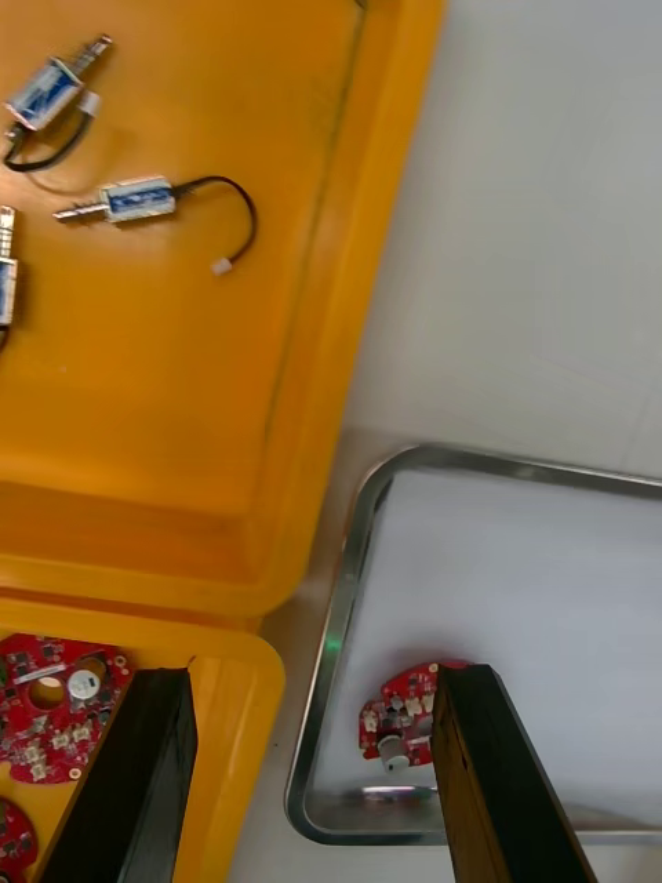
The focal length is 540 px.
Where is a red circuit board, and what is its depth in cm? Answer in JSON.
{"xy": [400, 725], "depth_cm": 33.4}
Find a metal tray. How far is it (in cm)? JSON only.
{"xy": [379, 810], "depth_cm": 34.5}
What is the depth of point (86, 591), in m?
0.226
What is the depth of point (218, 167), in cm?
25.6
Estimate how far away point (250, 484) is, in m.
0.295
